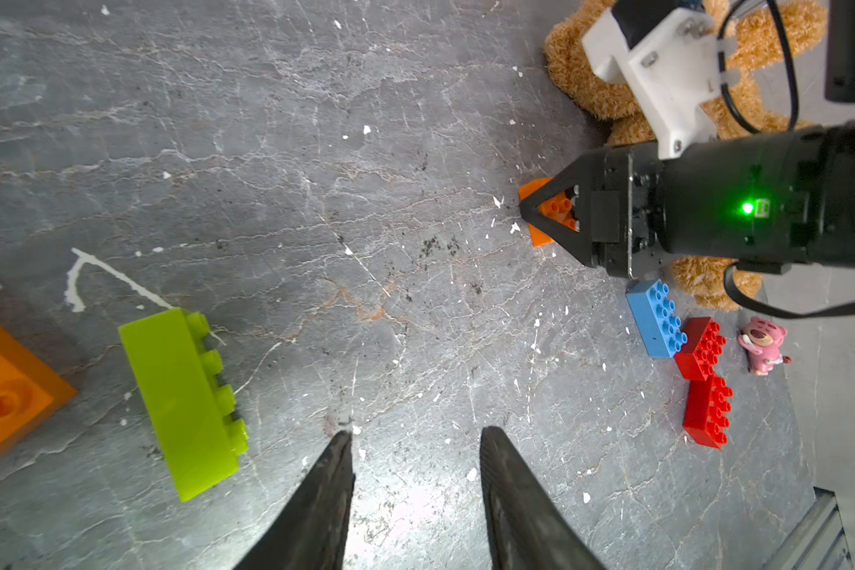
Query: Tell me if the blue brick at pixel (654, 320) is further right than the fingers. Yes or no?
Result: yes
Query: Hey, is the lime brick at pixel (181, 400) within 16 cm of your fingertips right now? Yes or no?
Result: yes
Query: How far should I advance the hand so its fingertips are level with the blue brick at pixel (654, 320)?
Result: roughly 18.6 cm
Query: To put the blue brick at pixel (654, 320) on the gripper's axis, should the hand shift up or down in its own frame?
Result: down
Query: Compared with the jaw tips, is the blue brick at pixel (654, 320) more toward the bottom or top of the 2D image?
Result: top
